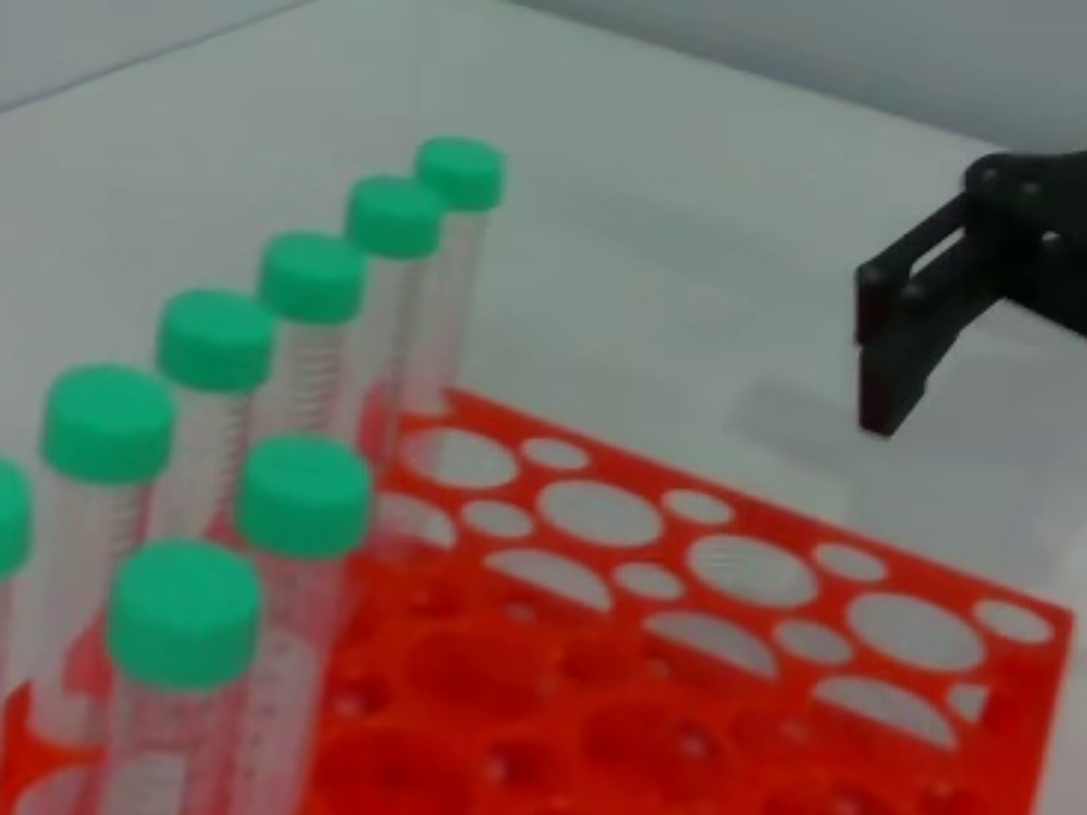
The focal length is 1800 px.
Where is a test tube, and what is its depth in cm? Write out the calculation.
Pixel: (185, 609)
Edge pixels: (106, 752), (223, 771)
Span in the image = sqrt((223 - 106)**2 + (771 - 752)**2) = 119 px
Physical span ~ 1.7 cm
Distance = focal length * physical span / span in the image = 1800 * 1.7 / 119 = 25.7 cm
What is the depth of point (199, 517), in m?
0.336
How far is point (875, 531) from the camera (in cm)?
52.9
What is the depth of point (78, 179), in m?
0.659
